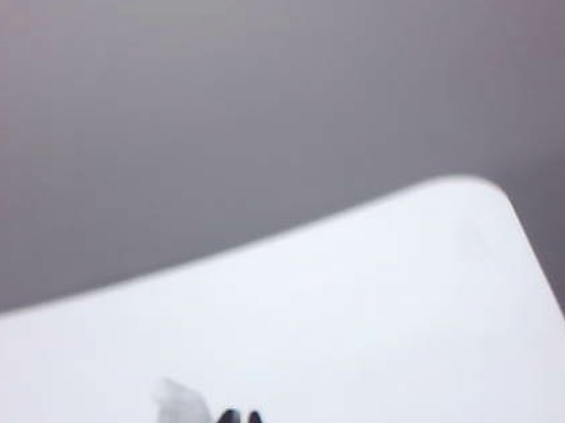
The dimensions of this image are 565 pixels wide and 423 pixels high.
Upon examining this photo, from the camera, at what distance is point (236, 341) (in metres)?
0.436

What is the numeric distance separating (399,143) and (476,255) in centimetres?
43.4

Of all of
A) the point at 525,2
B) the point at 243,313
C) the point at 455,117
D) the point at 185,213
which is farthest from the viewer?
the point at 185,213

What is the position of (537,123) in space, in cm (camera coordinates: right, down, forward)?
(34.1, -11.8, 81.1)

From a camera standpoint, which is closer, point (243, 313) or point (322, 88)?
point (243, 313)

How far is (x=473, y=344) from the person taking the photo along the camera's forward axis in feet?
1.192

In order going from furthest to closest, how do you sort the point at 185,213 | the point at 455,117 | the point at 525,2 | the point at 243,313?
the point at 185,213 → the point at 455,117 → the point at 525,2 → the point at 243,313

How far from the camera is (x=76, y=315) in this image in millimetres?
527

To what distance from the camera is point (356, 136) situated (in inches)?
32.66

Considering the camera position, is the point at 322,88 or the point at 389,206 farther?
the point at 322,88

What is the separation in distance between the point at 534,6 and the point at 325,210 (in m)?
0.391

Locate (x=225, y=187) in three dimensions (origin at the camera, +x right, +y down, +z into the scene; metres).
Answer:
(-0.082, -0.034, 0.891)

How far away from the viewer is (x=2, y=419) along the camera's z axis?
45.8cm

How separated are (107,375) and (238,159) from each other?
17.80 inches

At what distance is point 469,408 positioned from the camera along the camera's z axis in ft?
1.090

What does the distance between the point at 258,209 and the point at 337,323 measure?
51.0cm

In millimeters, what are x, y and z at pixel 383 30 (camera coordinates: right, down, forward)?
(123, -221, 737)

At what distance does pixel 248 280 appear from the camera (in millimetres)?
484

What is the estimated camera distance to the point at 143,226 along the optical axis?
943 millimetres

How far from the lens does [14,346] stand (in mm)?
523

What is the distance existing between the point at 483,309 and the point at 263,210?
0.560 metres

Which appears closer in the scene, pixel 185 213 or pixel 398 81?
pixel 398 81

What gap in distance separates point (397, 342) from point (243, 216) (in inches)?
21.95
